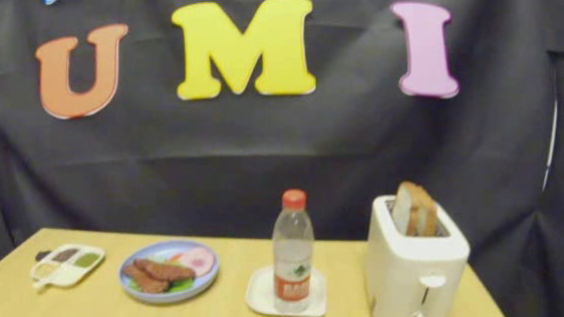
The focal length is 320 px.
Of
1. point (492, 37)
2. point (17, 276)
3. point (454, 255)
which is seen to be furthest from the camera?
point (492, 37)

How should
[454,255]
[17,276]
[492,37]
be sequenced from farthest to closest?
1. [492,37]
2. [17,276]
3. [454,255]

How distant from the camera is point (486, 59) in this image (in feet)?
2.466

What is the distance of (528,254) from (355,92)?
77.4cm

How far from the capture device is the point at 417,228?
45.8 cm

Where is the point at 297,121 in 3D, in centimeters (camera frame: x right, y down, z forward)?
(3.9, -10.6, 80.3)

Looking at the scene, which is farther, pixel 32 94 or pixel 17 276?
pixel 32 94

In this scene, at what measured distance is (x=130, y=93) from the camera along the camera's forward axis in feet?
2.567

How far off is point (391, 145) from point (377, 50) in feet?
0.946

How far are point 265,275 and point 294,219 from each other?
0.231m

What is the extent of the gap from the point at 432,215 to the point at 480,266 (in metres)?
0.631

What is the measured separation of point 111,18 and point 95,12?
0.230ft

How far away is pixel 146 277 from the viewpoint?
53.3 centimetres

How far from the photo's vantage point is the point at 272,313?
18.30 inches

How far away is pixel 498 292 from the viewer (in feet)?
2.680

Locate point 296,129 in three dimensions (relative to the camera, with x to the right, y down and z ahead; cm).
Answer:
(3.6, -8.3, 80.5)

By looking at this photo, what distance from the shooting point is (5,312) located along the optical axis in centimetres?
38.9

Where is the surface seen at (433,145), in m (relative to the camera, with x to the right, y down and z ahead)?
(0.405, -0.055, 0.807)

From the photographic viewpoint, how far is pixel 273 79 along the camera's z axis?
2.577 ft

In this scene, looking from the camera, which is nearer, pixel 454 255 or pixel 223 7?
pixel 454 255

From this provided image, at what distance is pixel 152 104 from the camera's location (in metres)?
0.790

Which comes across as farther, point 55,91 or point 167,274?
point 55,91

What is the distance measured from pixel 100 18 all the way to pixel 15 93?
0.391 metres
